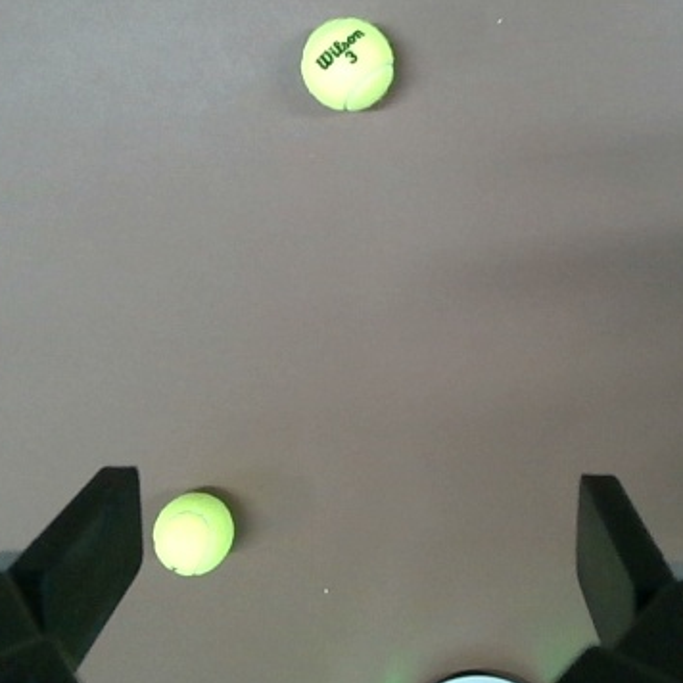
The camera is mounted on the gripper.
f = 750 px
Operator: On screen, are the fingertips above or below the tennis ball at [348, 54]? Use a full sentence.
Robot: In the shot, the fingertips are below the tennis ball at [348, 54].
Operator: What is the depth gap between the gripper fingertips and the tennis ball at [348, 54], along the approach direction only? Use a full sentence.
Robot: Ignoring sideways offset, the tennis ball at [348, 54] is ahead of the fingertips along the approach axis by 0.384 m.
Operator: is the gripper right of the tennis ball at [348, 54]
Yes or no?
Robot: yes
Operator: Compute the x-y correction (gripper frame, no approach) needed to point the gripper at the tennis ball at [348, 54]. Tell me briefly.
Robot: The gripper should go 0.032 m left and 0.158 m up.
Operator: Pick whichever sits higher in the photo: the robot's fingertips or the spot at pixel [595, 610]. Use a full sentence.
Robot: In the photo, the robot's fingertips appear higher than the spot at pixel [595, 610].
